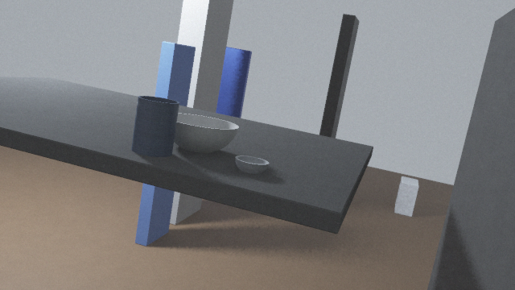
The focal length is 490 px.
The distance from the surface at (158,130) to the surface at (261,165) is 169 mm.
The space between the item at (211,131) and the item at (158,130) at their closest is 6 mm.
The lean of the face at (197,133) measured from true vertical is 17°.
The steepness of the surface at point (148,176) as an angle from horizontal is 90°.
